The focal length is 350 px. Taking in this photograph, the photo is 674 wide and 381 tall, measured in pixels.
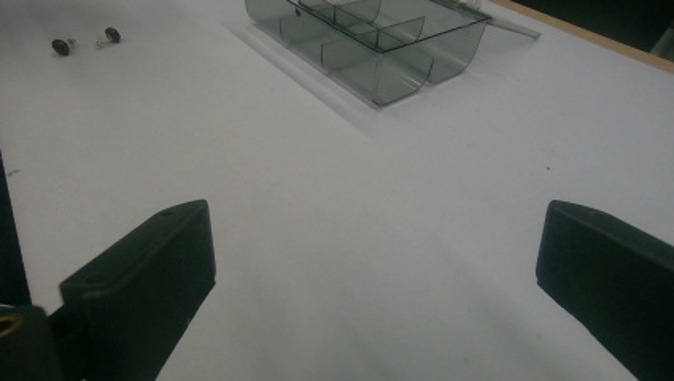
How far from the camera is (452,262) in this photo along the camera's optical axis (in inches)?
6.56

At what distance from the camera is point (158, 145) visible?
0.685 feet

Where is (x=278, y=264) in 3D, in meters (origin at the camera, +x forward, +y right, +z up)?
(0.159, -0.026, -0.034)

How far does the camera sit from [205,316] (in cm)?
14.0

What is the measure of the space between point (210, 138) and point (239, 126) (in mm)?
21

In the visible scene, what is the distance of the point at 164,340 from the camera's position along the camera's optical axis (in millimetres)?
66

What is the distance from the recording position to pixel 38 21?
1.012ft

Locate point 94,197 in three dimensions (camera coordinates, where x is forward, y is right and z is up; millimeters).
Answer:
(178, -125, -4)

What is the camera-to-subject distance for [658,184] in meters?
0.219

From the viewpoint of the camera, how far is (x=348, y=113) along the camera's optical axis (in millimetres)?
247

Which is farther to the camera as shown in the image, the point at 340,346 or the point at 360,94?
the point at 360,94

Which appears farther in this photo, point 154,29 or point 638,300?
point 154,29

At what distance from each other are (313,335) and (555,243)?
95 millimetres

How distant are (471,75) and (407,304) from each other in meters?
0.229

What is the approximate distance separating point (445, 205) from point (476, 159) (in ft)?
0.165

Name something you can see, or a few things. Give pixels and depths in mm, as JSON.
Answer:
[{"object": "beads", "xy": [62, 46], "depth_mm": 269}]

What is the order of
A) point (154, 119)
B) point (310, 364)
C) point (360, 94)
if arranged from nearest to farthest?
1. point (310, 364)
2. point (154, 119)
3. point (360, 94)

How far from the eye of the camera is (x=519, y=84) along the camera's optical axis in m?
0.295
